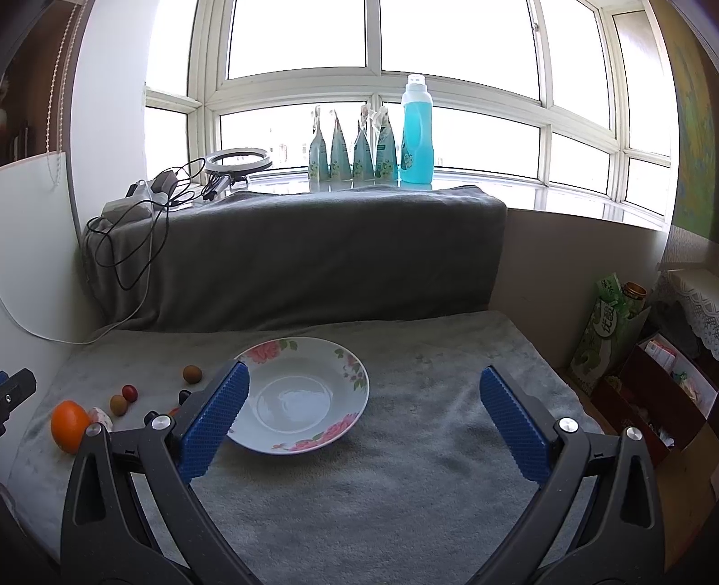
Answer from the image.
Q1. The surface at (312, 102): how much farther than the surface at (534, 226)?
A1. The front-to-back separation from the surface at (534, 226) back to the surface at (312, 102) is 509 mm.

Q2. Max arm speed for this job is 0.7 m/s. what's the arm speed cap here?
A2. 0.7 m/s

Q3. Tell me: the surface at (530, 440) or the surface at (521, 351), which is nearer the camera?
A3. Looking at the surface at (530, 440) and the surface at (521, 351), the camera sits closer to the surface at (530, 440).

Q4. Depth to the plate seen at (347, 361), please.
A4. In camera coordinates, the plate seen at (347, 361) has a depth of 334 mm.

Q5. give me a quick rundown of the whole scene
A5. Two dark gripper arms with blue pads reach over a surface covered in grey cloth, with a plate and some small items on the left. Behind it are bright windows with a blue bottle and several pouches on the sill. Cables hang at the back left and an open box of stuff sits on the right.

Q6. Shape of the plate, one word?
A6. Round

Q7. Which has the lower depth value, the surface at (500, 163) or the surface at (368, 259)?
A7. Depth-wise, of the surface at (500, 163) and the surface at (368, 259), the nearer is the surface at (368, 259).

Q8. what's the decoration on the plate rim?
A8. Pink flowers with green leaves are printed around the rim.

